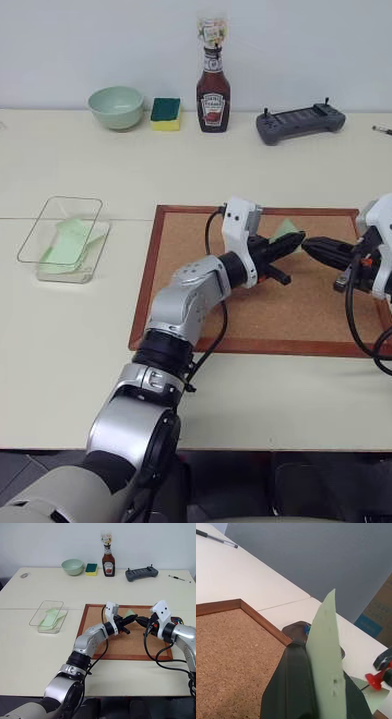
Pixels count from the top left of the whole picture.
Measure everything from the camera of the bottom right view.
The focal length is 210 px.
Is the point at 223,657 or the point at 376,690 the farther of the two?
the point at 223,657

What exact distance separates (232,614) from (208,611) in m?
0.032

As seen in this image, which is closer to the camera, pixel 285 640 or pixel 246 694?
pixel 246 694

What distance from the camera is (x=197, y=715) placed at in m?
0.132

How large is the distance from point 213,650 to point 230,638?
0.098 feet

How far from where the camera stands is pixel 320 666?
7.0 cm

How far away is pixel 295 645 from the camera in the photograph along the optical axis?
0.087 m

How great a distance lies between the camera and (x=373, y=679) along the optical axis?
92mm

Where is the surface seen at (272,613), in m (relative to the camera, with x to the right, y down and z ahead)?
(-0.036, -0.013, 0.360)

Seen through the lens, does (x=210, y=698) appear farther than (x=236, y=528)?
No

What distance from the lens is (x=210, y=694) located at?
0.493 feet

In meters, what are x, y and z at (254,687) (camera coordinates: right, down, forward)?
(-0.033, 0.057, 0.176)

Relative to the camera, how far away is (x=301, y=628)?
12.98 inches

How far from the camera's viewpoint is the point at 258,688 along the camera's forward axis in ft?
0.584

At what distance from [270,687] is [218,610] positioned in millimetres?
199

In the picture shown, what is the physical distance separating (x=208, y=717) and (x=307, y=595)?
45.5cm

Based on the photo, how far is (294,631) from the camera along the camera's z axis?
0.310 metres
